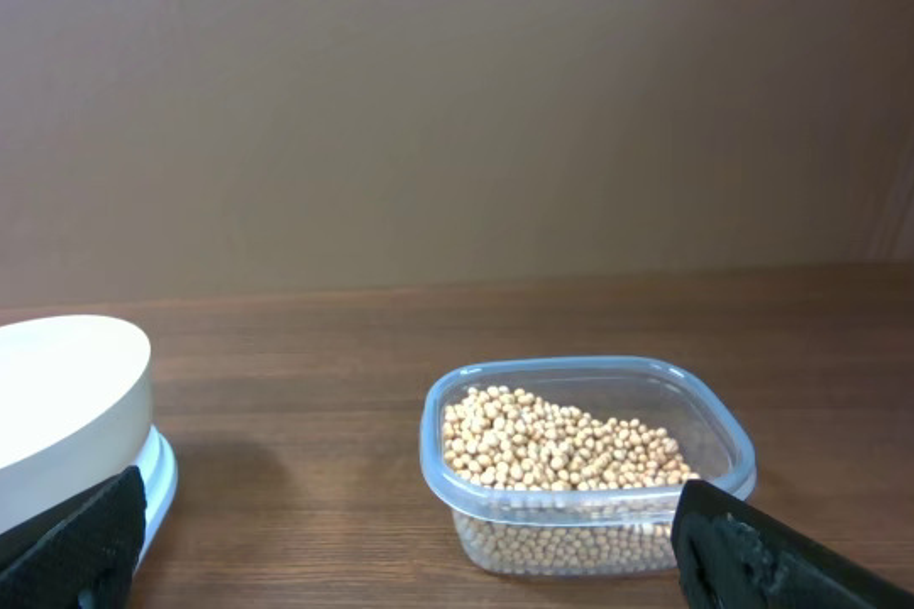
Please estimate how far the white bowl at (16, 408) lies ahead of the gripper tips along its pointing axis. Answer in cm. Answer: 22.8 centimeters
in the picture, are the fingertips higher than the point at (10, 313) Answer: no
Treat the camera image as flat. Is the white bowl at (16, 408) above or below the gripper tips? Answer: above
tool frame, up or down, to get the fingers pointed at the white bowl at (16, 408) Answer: down
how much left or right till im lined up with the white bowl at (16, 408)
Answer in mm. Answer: 265 millimeters to the left
